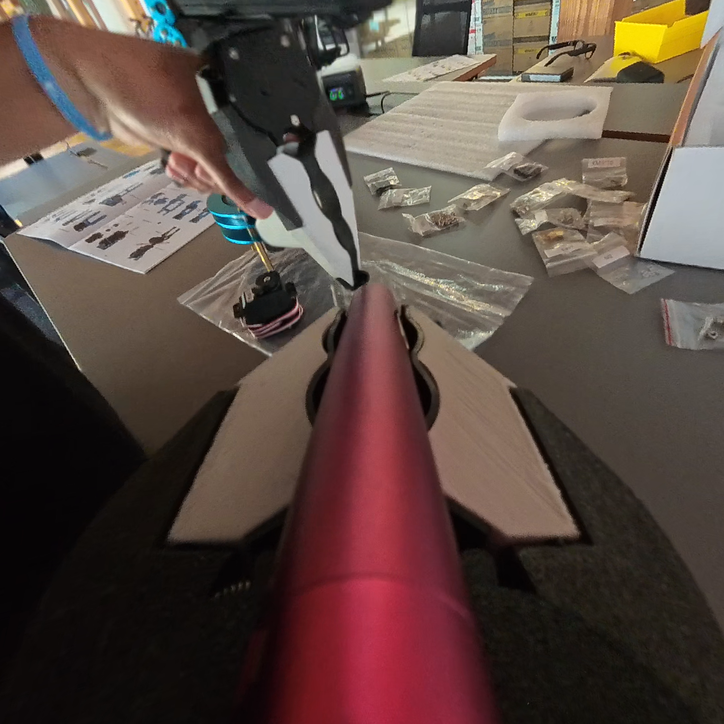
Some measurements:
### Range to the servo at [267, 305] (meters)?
Depth: 0.327 m.

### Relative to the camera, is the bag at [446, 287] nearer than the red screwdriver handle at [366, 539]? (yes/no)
No

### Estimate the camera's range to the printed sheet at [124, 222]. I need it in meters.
Approximately 0.601 m.

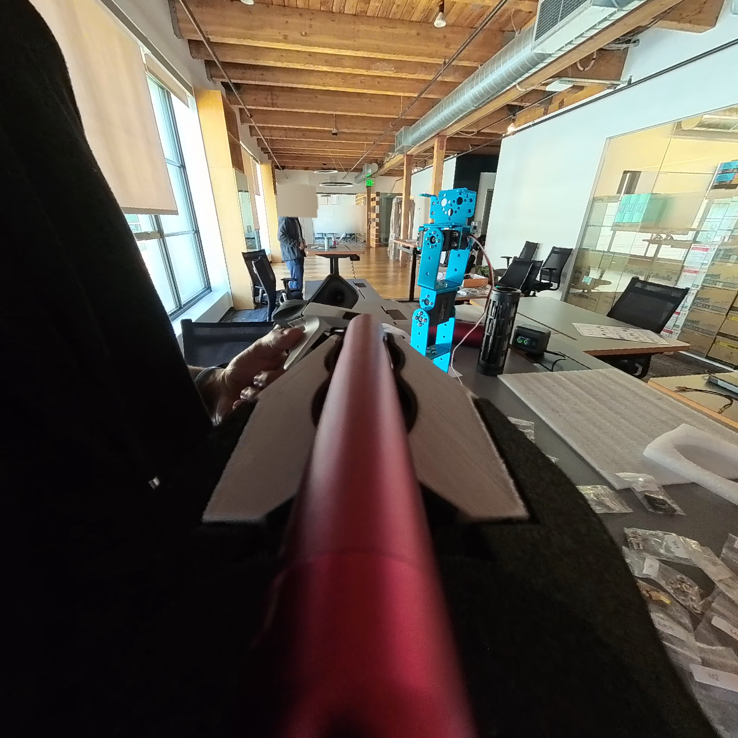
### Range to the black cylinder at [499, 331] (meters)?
Depth: 0.629 m.

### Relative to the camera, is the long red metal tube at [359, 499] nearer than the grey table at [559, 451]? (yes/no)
Yes

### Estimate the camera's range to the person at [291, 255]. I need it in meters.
Approximately 3.820 m.

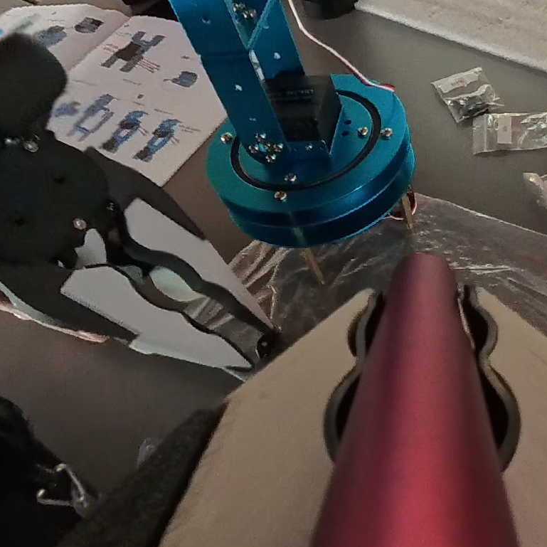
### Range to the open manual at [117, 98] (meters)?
Depth: 0.607 m.

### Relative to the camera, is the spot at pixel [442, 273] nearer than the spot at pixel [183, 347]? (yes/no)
Yes

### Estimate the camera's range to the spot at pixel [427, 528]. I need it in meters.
Approximately 0.056 m.

